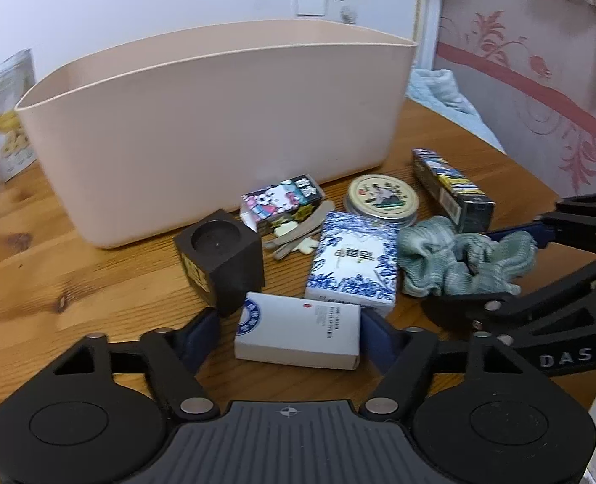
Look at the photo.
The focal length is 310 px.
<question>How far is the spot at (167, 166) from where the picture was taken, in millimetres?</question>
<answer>165 millimetres</answer>
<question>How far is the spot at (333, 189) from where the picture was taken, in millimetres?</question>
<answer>252 millimetres</answer>
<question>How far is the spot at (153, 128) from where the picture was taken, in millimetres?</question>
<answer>144 millimetres</answer>
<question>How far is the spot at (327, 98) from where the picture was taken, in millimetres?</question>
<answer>184 millimetres</answer>
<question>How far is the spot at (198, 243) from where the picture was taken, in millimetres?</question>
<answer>149 millimetres</answer>
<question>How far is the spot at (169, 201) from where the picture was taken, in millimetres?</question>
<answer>183 millimetres</answer>
